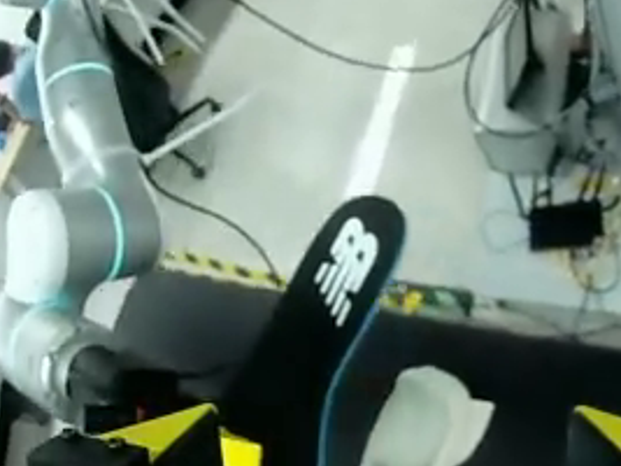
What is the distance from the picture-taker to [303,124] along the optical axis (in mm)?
2048

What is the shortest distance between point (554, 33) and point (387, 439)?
3.806ft

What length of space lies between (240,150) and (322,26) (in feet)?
2.431

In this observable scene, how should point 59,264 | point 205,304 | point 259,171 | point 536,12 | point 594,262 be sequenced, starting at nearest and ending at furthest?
point 59,264
point 205,304
point 594,262
point 536,12
point 259,171

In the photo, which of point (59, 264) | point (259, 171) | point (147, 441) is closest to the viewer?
point (147, 441)

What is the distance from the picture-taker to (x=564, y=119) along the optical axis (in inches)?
40.45

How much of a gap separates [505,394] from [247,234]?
1.559 metres

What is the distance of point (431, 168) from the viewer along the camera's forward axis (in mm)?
1579

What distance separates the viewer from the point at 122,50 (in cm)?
202.4

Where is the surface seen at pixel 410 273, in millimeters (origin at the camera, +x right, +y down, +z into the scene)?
(302, 125, 1468)

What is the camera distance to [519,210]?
1.235 m

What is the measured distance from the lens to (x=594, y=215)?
1.081 metres

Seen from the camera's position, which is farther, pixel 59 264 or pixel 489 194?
pixel 489 194

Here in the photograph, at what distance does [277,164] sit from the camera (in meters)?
2.036

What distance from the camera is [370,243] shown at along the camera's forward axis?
0.937ft

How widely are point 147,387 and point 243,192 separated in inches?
70.40

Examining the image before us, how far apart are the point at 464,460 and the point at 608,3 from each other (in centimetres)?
80.5

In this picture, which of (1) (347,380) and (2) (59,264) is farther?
(1) (347,380)

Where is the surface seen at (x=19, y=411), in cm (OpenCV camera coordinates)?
(-189.2, 109.7, 258.0)

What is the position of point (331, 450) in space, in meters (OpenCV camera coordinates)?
(0.019, 0.275, 0.581)

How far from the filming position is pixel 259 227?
1948mm

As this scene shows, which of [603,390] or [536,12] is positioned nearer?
[603,390]

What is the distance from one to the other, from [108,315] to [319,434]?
7.821ft
